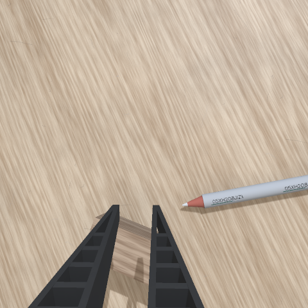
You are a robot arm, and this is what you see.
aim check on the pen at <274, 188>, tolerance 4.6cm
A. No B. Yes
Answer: A
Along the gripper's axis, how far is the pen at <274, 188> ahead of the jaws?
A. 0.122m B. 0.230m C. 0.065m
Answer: C
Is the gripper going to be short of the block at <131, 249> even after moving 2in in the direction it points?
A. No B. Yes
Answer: A
